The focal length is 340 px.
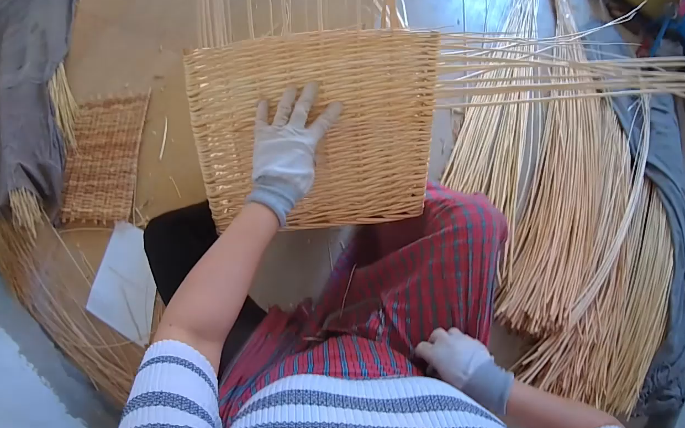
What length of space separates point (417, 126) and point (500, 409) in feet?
1.511

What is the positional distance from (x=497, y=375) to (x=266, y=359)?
1.156 feet

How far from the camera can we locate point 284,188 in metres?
0.447

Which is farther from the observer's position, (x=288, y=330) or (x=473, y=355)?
(x=288, y=330)

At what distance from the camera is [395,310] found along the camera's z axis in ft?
1.884

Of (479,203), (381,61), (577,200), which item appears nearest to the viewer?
(381,61)

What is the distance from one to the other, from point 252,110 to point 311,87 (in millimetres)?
102

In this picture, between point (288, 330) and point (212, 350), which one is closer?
point (212, 350)

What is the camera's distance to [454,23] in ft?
3.829

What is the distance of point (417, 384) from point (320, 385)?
97 millimetres

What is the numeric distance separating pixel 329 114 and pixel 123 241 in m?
0.820

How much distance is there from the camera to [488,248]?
0.529m

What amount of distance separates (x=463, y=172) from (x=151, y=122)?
1076 millimetres

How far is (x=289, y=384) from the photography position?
0.298 m

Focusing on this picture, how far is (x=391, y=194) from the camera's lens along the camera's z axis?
0.613m

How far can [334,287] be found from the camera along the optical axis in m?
0.715

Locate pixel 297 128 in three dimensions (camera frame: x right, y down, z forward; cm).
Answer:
(-6.6, -12.0, 47.3)

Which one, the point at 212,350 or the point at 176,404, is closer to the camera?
the point at 176,404

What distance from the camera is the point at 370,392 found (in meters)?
0.301

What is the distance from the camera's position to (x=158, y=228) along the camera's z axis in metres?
0.550

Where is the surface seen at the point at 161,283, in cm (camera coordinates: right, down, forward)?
(-31.7, 13.1, 53.2)

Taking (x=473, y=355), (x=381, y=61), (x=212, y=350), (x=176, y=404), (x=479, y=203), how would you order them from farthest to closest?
(x=479, y=203) → (x=381, y=61) → (x=473, y=355) → (x=212, y=350) → (x=176, y=404)

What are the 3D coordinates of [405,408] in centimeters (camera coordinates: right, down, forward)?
(5.5, 18.5, 27.9)
